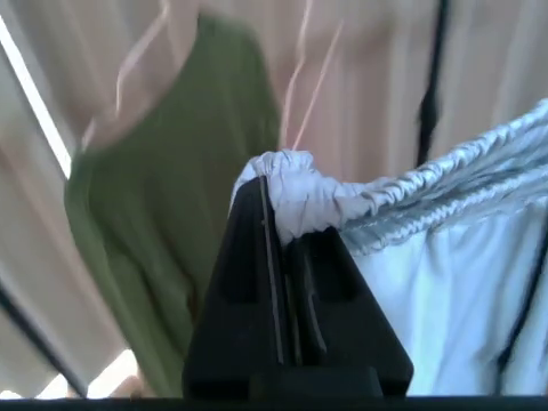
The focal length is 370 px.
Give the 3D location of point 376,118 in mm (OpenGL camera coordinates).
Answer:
(243, 210, -905)

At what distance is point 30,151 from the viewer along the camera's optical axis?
667 millimetres

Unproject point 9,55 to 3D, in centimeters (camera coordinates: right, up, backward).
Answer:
(-43.8, 25.0, -57.7)

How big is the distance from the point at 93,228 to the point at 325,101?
24.73 inches

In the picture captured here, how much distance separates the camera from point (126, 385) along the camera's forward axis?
3.623 feet

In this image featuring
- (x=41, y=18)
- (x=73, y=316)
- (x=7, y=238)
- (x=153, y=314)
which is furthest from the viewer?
(x=73, y=316)

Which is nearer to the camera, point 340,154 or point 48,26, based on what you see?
point 48,26

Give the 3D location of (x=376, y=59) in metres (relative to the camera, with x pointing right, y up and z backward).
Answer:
(0.221, 0.318, -0.822)

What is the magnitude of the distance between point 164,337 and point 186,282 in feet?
0.234

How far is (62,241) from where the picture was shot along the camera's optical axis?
0.792 meters

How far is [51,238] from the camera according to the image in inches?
30.61

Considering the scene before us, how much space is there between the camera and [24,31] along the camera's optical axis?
565mm

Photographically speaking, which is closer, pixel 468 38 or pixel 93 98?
pixel 93 98

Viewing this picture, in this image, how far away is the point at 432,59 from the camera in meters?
0.848

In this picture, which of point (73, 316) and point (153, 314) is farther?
point (73, 316)

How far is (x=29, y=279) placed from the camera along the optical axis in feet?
2.650

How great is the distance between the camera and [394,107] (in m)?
0.908

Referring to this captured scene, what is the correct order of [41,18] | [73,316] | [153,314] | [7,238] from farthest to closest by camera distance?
[73,316], [7,238], [41,18], [153,314]

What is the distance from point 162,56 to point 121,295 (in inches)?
18.43

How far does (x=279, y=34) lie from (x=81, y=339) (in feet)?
2.992

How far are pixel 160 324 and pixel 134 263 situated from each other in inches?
3.75

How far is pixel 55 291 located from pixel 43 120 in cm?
43.4

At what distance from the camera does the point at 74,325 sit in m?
0.930
